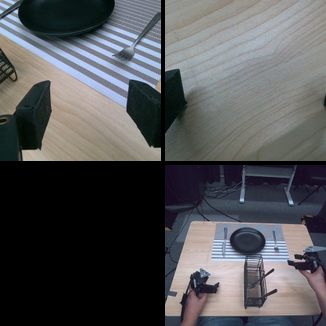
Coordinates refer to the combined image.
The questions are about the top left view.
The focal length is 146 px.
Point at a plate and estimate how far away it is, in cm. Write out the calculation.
Location: (66, 15)
Opposite edges: (19, 18), (107, 18)
Size in the image = 107 − 19 = 88 px
True size ≈ 18.4 cm
Depth = focal length × true size ÷ size in the image = 146 × 18.4 ÷ 88 = 30.5 cm
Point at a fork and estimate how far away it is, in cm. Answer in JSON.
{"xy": [138, 36], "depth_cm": 28.6}
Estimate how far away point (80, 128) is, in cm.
20.1
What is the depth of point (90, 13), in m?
0.328
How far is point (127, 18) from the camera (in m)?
0.319
